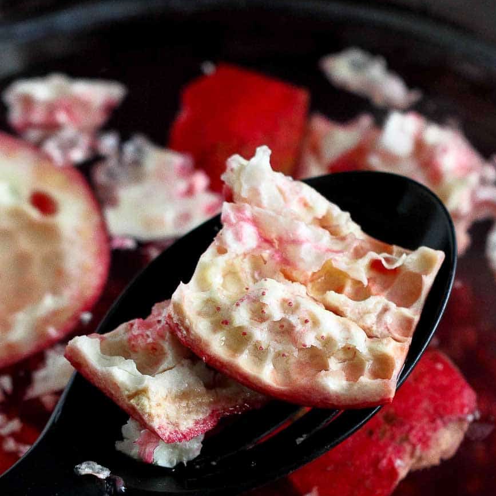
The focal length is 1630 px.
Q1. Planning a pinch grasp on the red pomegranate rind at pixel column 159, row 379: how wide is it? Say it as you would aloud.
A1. three centimetres

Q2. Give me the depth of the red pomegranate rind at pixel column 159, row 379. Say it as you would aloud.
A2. thirty-six centimetres

